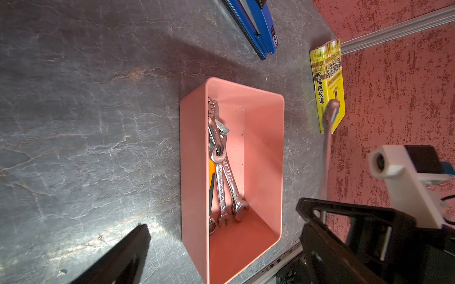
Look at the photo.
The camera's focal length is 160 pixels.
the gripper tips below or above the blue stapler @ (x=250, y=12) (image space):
Below
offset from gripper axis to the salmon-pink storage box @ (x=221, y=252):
Left by 0.2 inches / down by 6.5 inches
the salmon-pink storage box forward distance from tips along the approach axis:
3.3 inches
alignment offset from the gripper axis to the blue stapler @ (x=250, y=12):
Right by 1.7 inches / up by 6.0 inches
